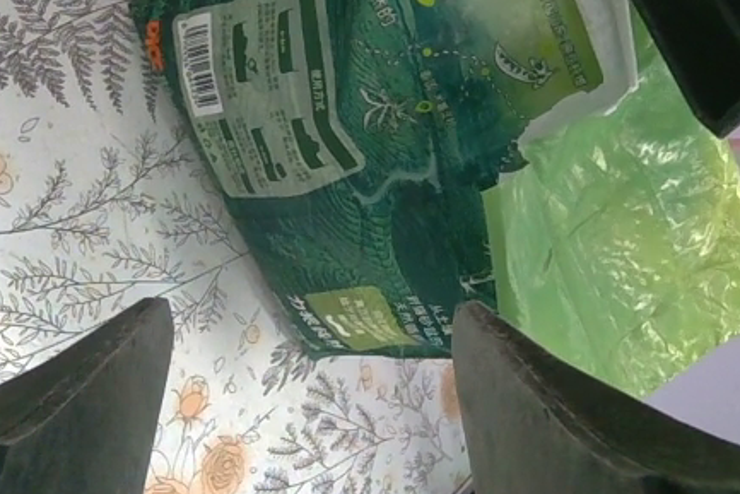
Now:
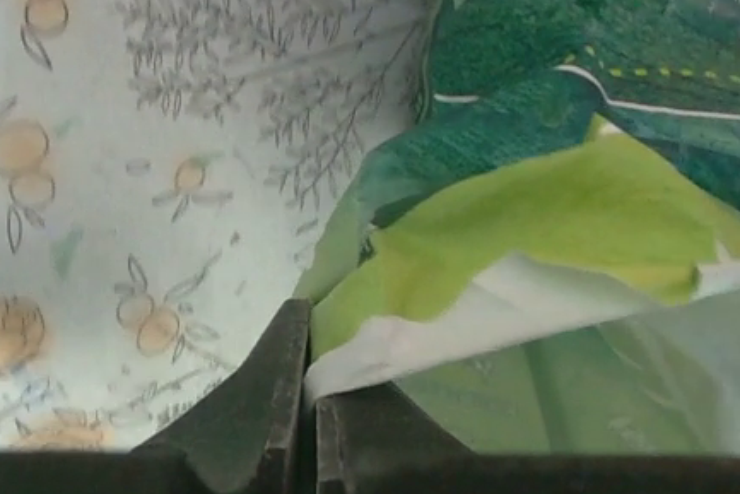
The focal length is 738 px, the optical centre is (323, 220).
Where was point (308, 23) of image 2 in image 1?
[77, 308]
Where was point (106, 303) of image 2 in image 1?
out of view
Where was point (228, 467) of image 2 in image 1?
on the gripper
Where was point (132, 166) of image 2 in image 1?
out of view
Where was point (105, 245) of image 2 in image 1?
out of view
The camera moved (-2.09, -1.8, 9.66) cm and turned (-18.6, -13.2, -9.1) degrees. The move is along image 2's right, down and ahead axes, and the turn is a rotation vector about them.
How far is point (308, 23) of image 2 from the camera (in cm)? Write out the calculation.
Match in image 1: (77, 308)
Lens distortion: small
With the camera's turn undone = (77, 308) rotated by (18.6, 13.2, 9.1) degrees = (261, 41)
Parallax in x = 261 - 308 = -47 px
Pixels from centre = 261 - 323 = -62 px
Depth = (focal length * move right - pixels from centre * move ahead) / parallax = (738 * (-2.09) - (-62) * 9.66) / (-47) = (-1542.42 - (-598.92)) / (-47) = -943.5 / (-47) = 20.1 cm
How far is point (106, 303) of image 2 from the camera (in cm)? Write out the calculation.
Match in image 1: out of view, so can't triangulate
Depth by eye: about 18.1 cm
